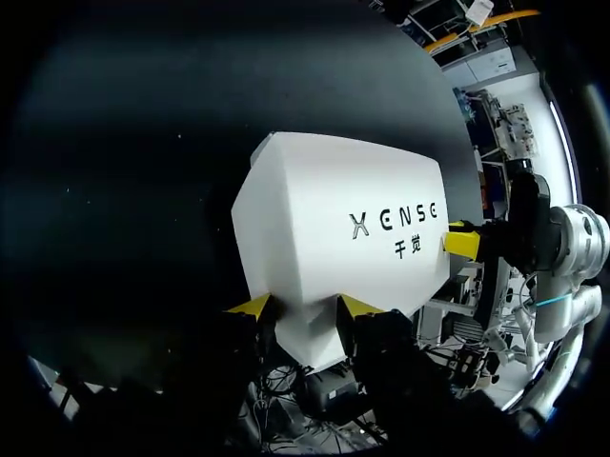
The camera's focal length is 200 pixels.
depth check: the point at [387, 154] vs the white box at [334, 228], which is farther point at [387, 154]
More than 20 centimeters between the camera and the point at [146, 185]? No.
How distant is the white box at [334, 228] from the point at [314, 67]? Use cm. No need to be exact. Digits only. 17
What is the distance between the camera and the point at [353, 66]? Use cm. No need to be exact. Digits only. 19
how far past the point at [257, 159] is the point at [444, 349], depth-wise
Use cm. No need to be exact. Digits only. 128
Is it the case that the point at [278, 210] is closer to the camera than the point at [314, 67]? Yes.
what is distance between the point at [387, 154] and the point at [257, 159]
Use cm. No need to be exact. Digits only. 9
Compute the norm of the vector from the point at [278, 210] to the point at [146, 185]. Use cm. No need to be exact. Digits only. 9
